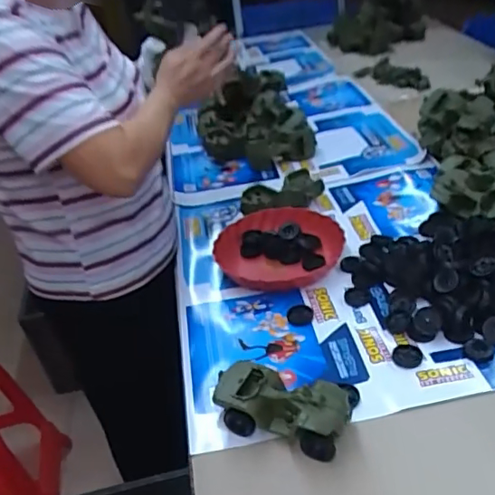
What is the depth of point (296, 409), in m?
0.692
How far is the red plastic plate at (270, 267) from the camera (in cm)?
105.2
